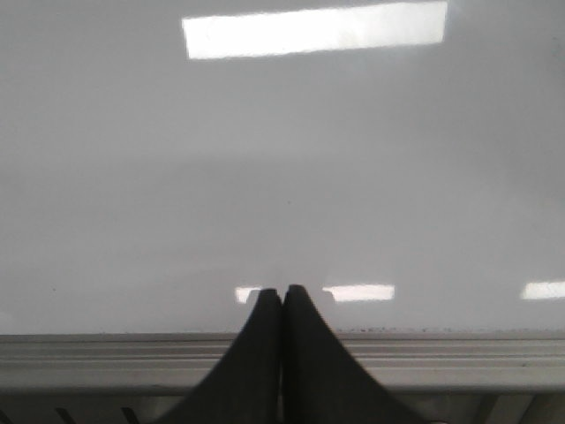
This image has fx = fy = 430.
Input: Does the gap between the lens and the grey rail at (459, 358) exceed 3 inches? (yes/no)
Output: Yes.
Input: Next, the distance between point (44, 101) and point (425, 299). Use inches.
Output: 6.7 inches.
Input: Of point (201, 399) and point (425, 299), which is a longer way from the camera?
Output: Point (425, 299).
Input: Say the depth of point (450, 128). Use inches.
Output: 6.9 inches.
